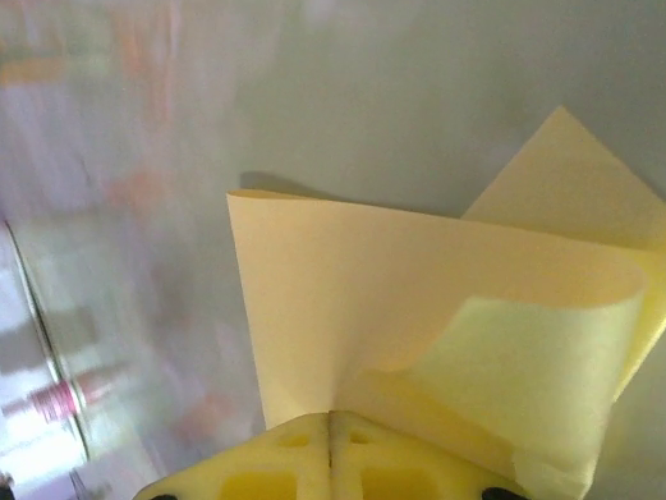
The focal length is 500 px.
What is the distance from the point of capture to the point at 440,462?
7.2cm

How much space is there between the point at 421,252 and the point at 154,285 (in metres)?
0.122

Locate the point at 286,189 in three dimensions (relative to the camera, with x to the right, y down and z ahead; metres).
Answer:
(-0.008, -0.011, 0.089)

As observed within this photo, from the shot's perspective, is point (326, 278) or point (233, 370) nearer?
point (326, 278)

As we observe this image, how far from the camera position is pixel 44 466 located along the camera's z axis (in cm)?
44.1

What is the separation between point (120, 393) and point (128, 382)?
26 mm

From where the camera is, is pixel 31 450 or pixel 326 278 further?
pixel 31 450

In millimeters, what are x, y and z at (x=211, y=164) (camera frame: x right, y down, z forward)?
(-27, -19, 109)

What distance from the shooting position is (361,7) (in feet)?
0.212

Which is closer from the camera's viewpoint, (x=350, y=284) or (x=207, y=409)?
(x=350, y=284)

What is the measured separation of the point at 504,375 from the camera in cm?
6.2

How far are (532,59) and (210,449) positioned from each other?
158 mm

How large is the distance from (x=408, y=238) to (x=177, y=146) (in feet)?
0.245

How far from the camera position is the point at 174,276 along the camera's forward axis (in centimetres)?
14.7

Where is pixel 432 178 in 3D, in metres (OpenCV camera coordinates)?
(0.013, -0.009, 0.064)

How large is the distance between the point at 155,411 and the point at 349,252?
16.9 cm

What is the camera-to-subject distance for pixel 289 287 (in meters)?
0.093

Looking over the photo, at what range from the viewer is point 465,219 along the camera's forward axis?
6.1cm

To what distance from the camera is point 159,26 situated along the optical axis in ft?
0.360

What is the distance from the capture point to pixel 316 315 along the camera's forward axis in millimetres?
89

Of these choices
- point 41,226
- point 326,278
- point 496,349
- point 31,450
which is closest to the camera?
point 496,349

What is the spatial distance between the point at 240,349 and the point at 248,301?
0.023 meters

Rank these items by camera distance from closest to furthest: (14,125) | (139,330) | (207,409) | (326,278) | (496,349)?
(496,349)
(326,278)
(207,409)
(139,330)
(14,125)
